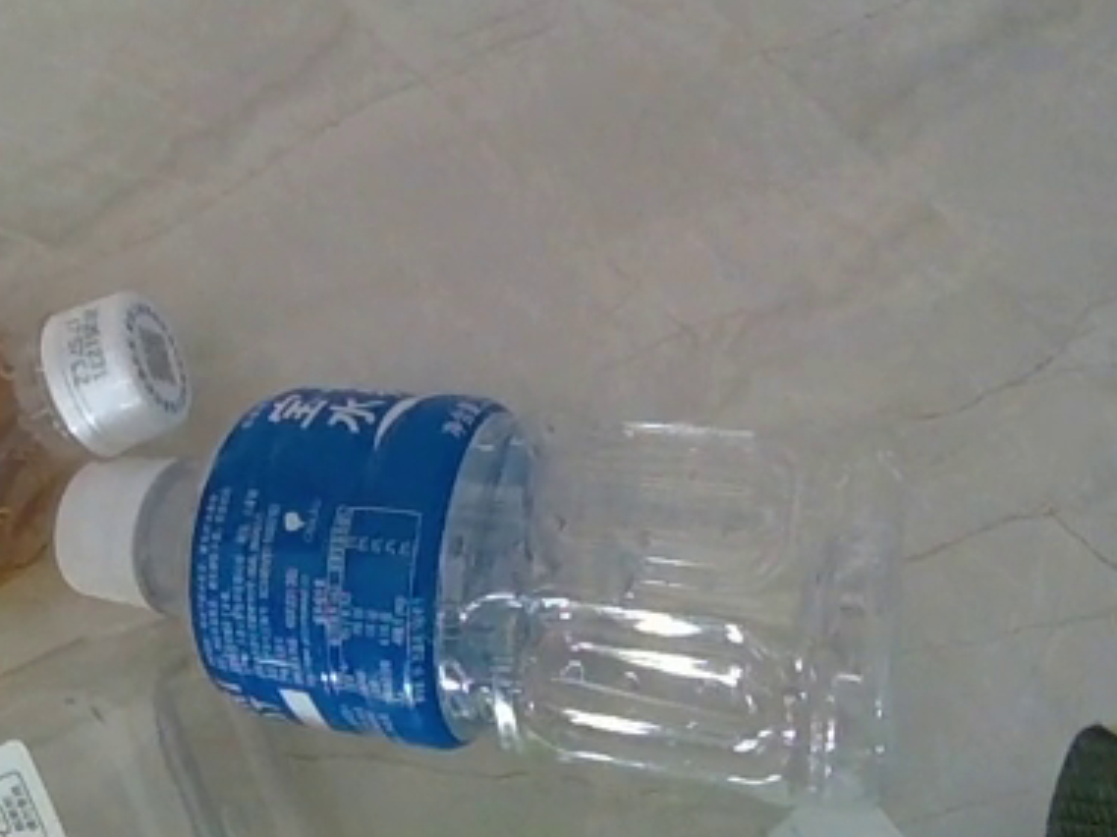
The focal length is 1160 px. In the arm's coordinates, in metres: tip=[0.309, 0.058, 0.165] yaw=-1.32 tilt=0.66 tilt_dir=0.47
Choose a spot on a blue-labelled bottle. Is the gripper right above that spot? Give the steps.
Blue-labelled bottle: pixel (431, 573)
Going straight down, the gripper lands at: (579, 681)
Error right in the image ≈ -0.022 m
Error up in the image ≈ 0.017 m
Image right, in the arm's axes = (cos(yaw), sin(yaw)) = (cos(-1.32), sin(-1.32)) = (0.248, -0.969)
Image up, in the arm's axes = (-sin(yaw), cos(yaw)) = (0.969, 0.248)
Move = error right * image right + error up * image up = -0.022 * (0.248, -0.969) + 0.017 * (0.969, 0.248) = (0.011, 0.026) m
Target = tip + move = (0.309, 0.058) + (0.011, 0.026) = (0.320, 0.084) m
Length of the move = sqrt(0.011^2 + 0.026^2) = 0.028 m
Lined up (within 0.02 m)? 0.028 >= 0.02, so no
